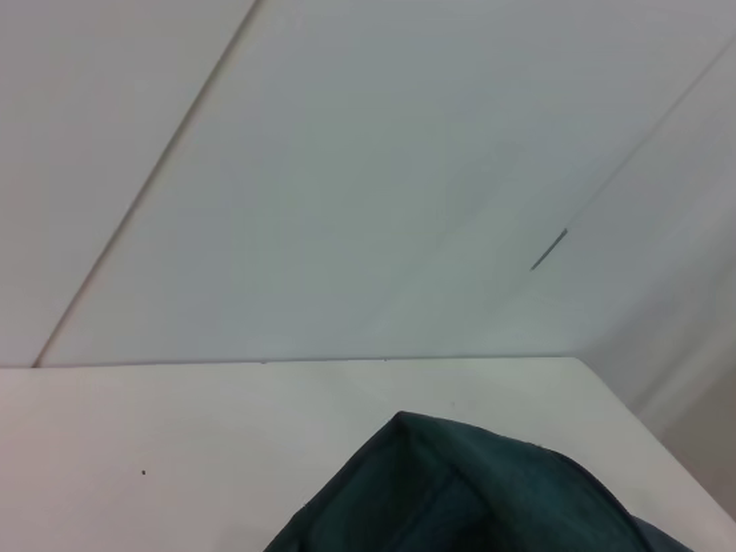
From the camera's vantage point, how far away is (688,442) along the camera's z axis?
5.372ft

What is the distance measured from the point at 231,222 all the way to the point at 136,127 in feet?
0.279

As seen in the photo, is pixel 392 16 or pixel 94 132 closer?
pixel 94 132

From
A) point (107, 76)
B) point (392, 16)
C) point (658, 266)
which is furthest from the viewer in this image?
point (658, 266)

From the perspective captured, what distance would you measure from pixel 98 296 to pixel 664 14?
0.360m

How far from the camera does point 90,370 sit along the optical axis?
1.373 feet

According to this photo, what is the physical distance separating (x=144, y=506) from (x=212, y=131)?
172 mm

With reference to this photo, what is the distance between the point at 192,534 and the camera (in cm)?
37.8

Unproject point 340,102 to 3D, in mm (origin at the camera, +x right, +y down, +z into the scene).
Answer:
(-13, -81, 377)

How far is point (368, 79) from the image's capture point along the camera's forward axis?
1.234ft

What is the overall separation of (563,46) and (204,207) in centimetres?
21.8

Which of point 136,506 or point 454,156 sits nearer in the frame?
point 136,506

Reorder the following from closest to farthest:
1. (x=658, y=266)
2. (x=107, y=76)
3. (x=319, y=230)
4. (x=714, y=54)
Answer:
(x=107, y=76), (x=319, y=230), (x=714, y=54), (x=658, y=266)

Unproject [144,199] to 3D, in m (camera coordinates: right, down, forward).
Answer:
(-0.096, -0.033, 0.353)

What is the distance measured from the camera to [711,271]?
0.967m

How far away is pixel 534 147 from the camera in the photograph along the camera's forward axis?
1.681ft

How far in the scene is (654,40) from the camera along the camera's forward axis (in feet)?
1.646

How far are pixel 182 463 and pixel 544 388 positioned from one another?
44.6 cm

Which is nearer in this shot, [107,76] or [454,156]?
[107,76]

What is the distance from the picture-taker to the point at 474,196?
51.4 centimetres

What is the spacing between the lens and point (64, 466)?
363 mm

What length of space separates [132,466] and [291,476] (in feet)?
0.315

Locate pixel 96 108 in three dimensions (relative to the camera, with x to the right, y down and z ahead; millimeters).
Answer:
(-100, -62, 304)
